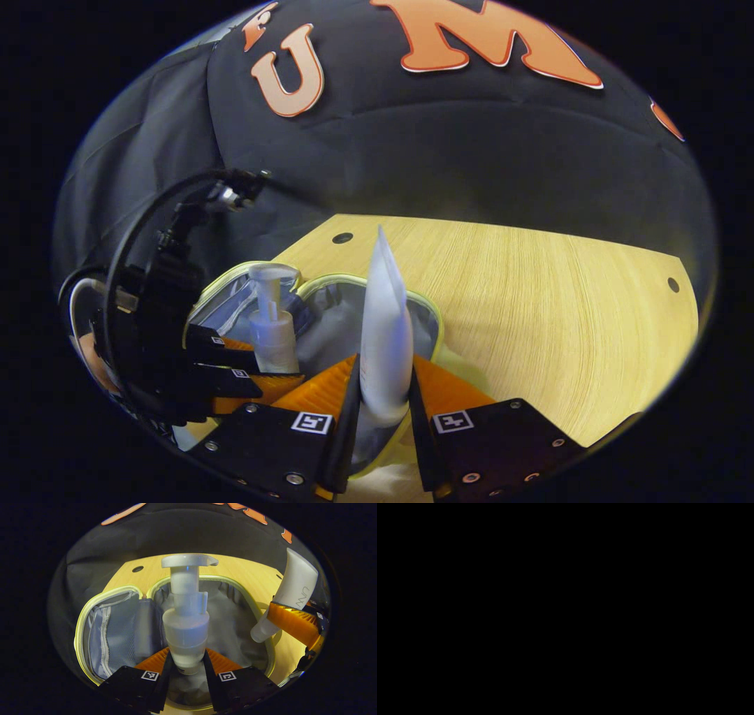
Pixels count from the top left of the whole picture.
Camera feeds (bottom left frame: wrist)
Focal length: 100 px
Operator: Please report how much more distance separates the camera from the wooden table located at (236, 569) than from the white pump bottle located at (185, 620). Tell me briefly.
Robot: by 285mm
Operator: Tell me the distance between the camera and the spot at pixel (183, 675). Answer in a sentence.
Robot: It's 133mm away.
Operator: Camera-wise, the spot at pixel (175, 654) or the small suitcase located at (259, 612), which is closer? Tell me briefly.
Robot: Going with the spot at pixel (175, 654).
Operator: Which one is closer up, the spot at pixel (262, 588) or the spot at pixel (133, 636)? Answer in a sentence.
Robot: That would be the spot at pixel (133, 636).
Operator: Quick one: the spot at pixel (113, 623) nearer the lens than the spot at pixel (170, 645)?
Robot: No
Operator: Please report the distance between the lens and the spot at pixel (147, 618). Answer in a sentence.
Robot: Its depth is about 149mm.
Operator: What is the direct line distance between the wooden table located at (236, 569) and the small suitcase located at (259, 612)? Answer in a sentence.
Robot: I get 324mm.
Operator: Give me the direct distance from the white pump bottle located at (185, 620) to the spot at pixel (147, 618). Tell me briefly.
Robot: Around 92mm, point to point.
